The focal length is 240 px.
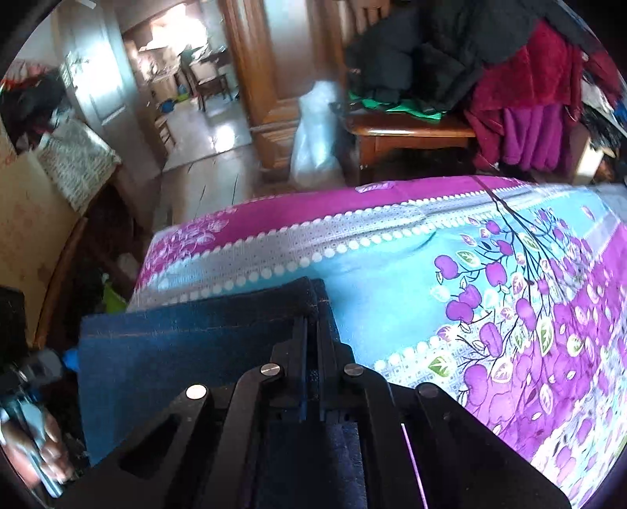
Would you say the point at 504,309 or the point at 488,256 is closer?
the point at 504,309

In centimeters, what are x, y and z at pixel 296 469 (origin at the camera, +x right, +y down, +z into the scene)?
(-0.8, 10.8, 9.4)

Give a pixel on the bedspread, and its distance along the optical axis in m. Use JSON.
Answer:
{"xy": [490, 274], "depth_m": 0.152}

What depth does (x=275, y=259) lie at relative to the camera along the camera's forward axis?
190 millimetres

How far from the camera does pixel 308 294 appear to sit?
6.02 inches

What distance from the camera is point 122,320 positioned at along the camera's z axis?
15.3 centimetres

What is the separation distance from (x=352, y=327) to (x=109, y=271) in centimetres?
108.9

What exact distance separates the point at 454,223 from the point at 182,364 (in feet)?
0.789

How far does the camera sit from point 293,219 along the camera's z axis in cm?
21.4

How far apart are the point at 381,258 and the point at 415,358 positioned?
77 millimetres

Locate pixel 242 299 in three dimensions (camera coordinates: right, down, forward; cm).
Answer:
(-4.6, 2.4, 15.8)

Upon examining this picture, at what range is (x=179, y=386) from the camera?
0.126 m

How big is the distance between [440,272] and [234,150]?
182.5 cm

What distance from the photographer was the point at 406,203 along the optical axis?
206 mm

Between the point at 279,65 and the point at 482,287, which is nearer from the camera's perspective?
the point at 482,287

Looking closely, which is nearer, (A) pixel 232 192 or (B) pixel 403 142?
(B) pixel 403 142

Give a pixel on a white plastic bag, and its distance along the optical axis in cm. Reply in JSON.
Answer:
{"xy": [318, 145], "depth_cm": 91.7}

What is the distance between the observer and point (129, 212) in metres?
1.033

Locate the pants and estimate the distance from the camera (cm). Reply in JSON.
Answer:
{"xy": [176, 352], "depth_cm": 14.1}

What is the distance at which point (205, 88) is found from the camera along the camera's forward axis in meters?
2.500
